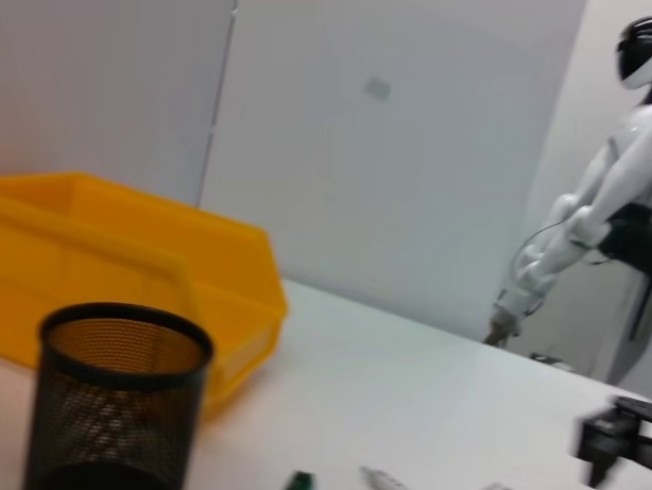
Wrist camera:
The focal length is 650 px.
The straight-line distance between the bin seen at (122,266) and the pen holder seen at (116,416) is 15 cm.
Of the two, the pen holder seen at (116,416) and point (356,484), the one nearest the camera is the pen holder seen at (116,416).
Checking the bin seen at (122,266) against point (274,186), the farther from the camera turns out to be point (274,186).
